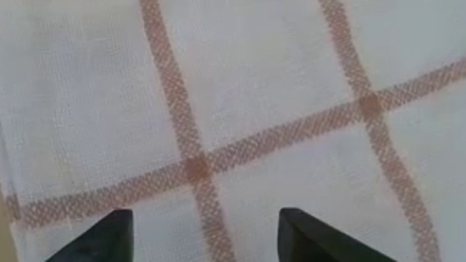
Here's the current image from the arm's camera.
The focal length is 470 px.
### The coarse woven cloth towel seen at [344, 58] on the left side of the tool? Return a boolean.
false

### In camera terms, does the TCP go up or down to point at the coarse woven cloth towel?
up

